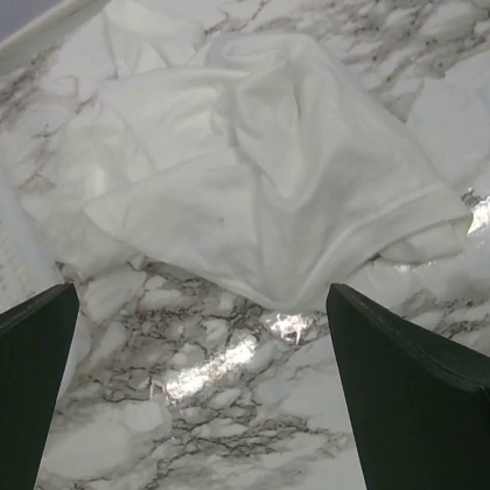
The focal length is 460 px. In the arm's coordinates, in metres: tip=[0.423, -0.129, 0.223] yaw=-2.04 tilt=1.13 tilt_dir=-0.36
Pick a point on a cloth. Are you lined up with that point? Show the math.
Cloth: pixel (233, 160)
Where the gripper would land if lowered straight down: (270, 324)
Offset right in the picture ≈ -0.014 m
Offset up in the picture ≈ 0.107 m
Picture right, in the arm's axes = (cos(yaw), sin(yaw)) = (cos(-2.04), sin(-2.04)) = (-0.452, -0.892)
Picture up, in the arm's axes = (-sin(yaw), cos(yaw)) = (0.892, -0.452)
Move = offset right × picture right + offset up × picture up = -0.014 × (-0.452, -0.892) + 0.107 × (0.892, -0.452) = (0.102, -0.036) m
Target = tip + move = (0.423, -0.129) + (0.102, -0.036) = (0.525, -0.165) m
Length of the move = √(0.102² + (-0.036)²) = 0.108 m
Lined up (within 0.02 m)? 0.108 ≥ 0.02, so no
